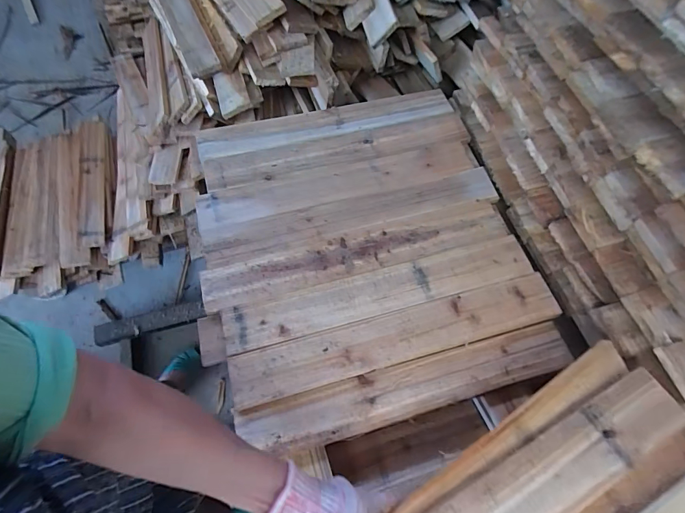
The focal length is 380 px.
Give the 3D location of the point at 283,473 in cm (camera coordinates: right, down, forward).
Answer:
(-5.6, 20.6, 36.4)

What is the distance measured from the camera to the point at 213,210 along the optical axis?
0.654 meters

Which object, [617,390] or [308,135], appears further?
[308,135]

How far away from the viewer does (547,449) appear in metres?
0.430

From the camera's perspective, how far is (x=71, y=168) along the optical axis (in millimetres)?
1273

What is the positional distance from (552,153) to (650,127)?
141mm

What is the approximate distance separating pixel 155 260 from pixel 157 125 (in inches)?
16.18

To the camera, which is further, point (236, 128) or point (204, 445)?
point (236, 128)

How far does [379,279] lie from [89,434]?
40.9 centimetres

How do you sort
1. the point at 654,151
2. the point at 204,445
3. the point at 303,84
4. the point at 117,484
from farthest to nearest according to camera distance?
the point at 303,84 > the point at 117,484 > the point at 654,151 > the point at 204,445

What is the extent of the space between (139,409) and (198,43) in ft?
3.047

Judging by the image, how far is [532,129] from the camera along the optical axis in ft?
2.030

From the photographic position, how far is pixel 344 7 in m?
0.868

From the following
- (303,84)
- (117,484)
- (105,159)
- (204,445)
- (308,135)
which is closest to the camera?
(204,445)

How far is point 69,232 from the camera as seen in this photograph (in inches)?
45.31

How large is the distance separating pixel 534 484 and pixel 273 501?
0.902 ft

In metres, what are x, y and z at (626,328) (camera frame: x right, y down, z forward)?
(0.394, 0.100, 0.534)

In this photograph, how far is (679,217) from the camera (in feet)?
1.382

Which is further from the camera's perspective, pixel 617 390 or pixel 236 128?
pixel 236 128

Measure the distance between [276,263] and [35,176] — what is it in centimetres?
114.0

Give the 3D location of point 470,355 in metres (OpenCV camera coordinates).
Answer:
(0.188, 0.145, 0.565)

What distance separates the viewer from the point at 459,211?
26.03 inches

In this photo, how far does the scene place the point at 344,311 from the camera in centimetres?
57.9
